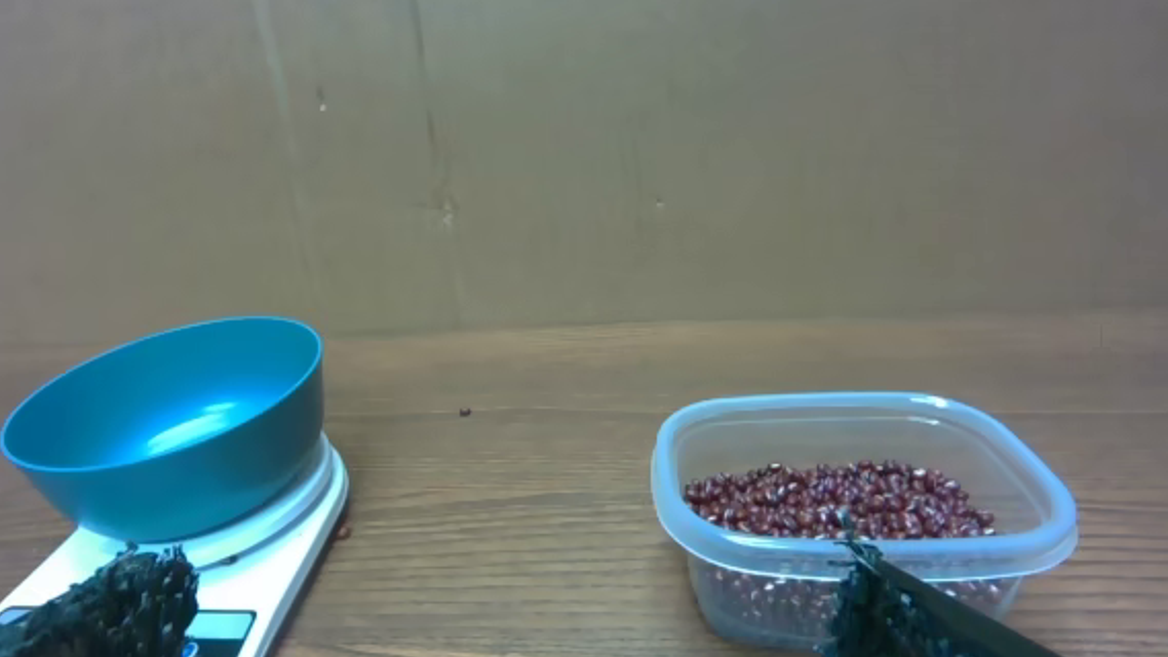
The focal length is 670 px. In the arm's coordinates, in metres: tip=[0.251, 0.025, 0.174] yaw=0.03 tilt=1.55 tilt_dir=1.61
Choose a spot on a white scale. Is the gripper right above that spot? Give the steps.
White scale: pixel (253, 557)
Going straight down, the gripper lands: below the image
Offset right in the image ≈ -0.159 m
Offset up in the image ≈ 0.193 m
Image right, in the arm's axes = (cos(yaw), sin(yaw)) = (cos(0.03), sin(0.03)) = (1.000, 0.030)
Image up, in the arm's axes = (-sin(yaw), cos(yaw)) = (-0.030, 1.000)
Move = offset right × image right + offset up × image up = -0.159 × (1.000, 0.030) + 0.193 × (-0.030, 1.000) = (-0.165, 0.188) m
Goal = tip + move = (0.251, 0.025) + (-0.165, 0.188) = (0.086, 0.213) m
Length of the move = √((-0.165)² + 0.188²) = 0.250 m
Lined up (within 0.02 m)? 0.250 ≥ 0.02, so no
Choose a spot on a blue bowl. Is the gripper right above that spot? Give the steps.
Blue bowl: pixel (177, 387)
Going straight down, the gripper lands: below the image
Offset right in the image ≈ -0.245 m
Offset up in the image ≈ 0.312 m
Image right, in the arm's axes = (cos(yaw), sin(yaw)) = (cos(0.03), sin(0.03)) = (1.000, 0.030)
Image up, in the arm's axes = (-sin(yaw), cos(yaw)) = (-0.030, 1.000)
Move = offset right × image right + offset up × image up = -0.245 × (1.000, 0.030) + 0.312 × (-0.030, 1.000) = (-0.254, 0.305) m
Goal = tip + move = (0.251, 0.025) + (-0.254, 0.305) = (-0.003, 0.330) m
Length of the move = √((-0.254)² + 0.305²) = 0.397 m
Lined up (within 0.02 m)? 0.397 ≥ 0.02, so no
